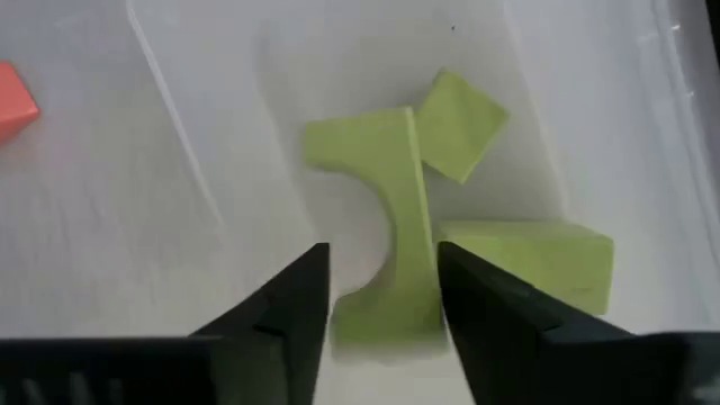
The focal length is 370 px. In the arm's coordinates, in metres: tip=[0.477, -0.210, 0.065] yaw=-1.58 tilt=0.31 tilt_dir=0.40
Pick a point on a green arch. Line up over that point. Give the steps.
Green arch: at (393, 213)
Where the gripper would land: (392, 263)
Gap right in the image ≈ 0.001 m
Gap up in the image ≈ 0.017 m
Image right, in the arm's axes = (cos(yaw), sin(yaw)) = (cos(-1.58), sin(-1.58)) = (-0.009, -1.000)
Image up, in the arm's axes = (-sin(yaw), cos(yaw)) = (1.000, -0.009)
Move = gap right × image right + gap up × image up = 0.001 × (-0.009, -1.000) + 0.017 × (1.000, -0.009) = (0.017, -0.001) m
Goal = tip + move = (0.477, -0.210) + (0.017, -0.001) = (0.494, -0.211) m
Length of the move = √(0.017² + (-0.001)²) = 0.017 m
Already lined up (within 0.02 m)? 0.017 < 0.02, so yes
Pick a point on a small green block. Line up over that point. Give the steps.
Small green block: at (461, 111)
Where the gripper would land: (392, 263)
Gap right in the image ≈ 0.024 m
Gap up in the image ≈ 0.048 m
Image right, in the arm's axes = (cos(yaw), sin(yaw)) = (cos(-1.58), sin(-1.58)) = (-0.009, -1.000)
Image up, in the arm's axes = (-sin(yaw), cos(yaw)) = (1.000, -0.009)
Move = gap right × image right + gap up × image up = 0.024 × (-0.009, -1.000) + 0.048 × (1.000, -0.009) = (0.048, -0.024) m
Goal = tip + move = (0.477, -0.210) + (0.048, -0.024) = (0.525, -0.234) m
Length of the move = √(0.048² + (-0.024)²) = 0.054 m
Already lined up (within 0.02 m)? 0.054 ≥ 0.02, so no
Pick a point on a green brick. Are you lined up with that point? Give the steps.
Green brick: at (529, 264)
Where the gripper would land: (392, 263)
Gap right in the image ≈ 0.050 m
Gap up in the image ≈ -0.008 m
Image right, in the arm's axes = (cos(yaw), sin(yaw)) = (cos(-1.58), sin(-1.58)) = (-0.009, -1.000)
Image up, in the arm's axes = (-sin(yaw), cos(yaw)) = (1.000, -0.009)
Move = gap right × image right + gap up × image up = 0.050 × (-0.009, -1.000) + (-0.008) × (1.000, -0.009) = (-0.008, -0.050) m
Goal = tip + move = (0.477, -0.210) + (-0.008, -0.050) = (0.469, -0.260) m
Length of the move = √((-0.008)² + (-0.050)²) = 0.051 m
Lined up (within 0.02 m)? 0.051 ≥ 0.02, so no
